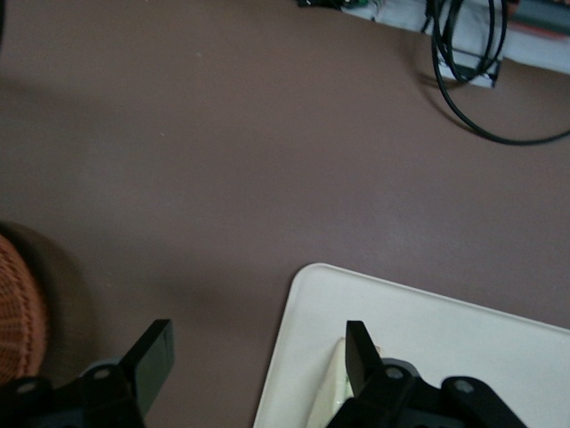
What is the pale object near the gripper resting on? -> It appears to be resting on the white tray.
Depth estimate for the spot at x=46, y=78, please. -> 44.1 centimetres
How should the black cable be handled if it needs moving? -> Lift it gently without yanking
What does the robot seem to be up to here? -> Possibly picking something up
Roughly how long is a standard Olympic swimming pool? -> 50 metres
